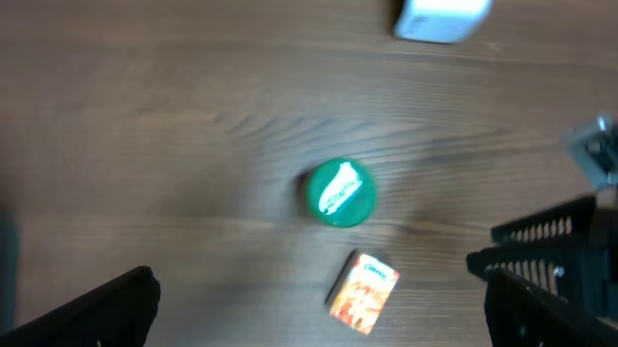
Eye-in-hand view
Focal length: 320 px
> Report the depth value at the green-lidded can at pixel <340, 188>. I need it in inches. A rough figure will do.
11 in
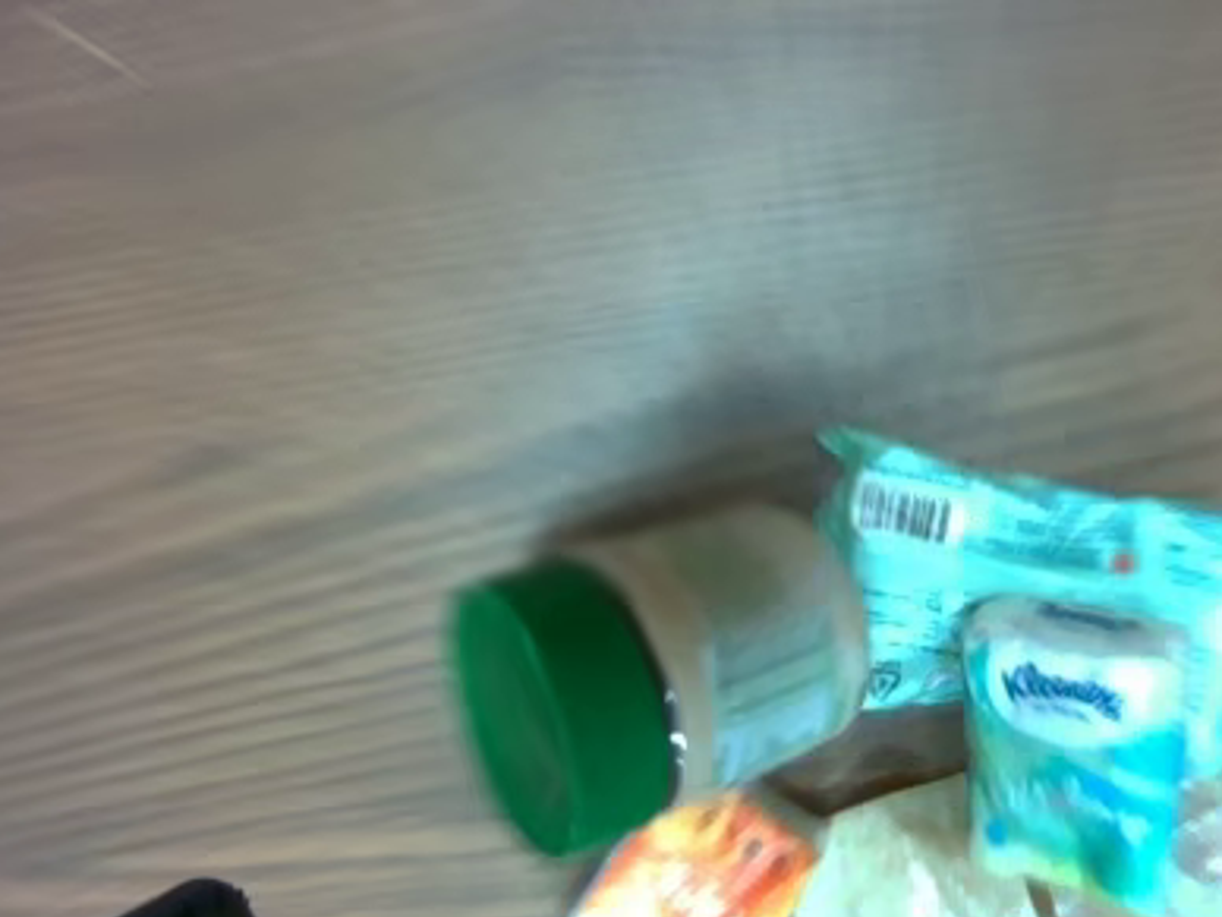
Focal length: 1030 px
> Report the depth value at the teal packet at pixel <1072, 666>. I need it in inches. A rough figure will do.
9 in
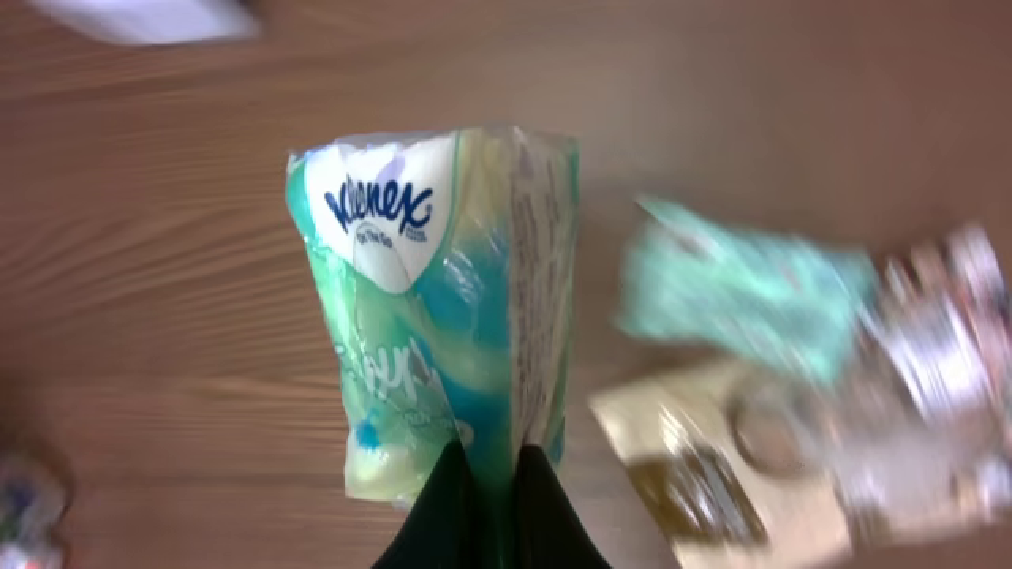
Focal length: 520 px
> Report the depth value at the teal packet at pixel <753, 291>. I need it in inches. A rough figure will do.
11 in
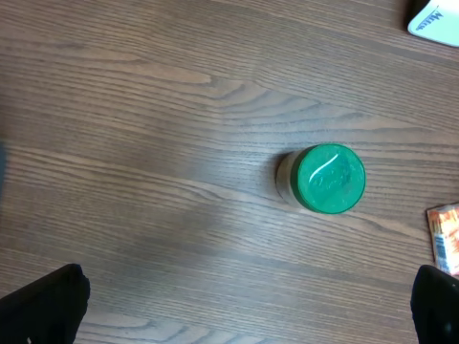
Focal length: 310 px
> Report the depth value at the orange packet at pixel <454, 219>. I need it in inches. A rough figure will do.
14 in
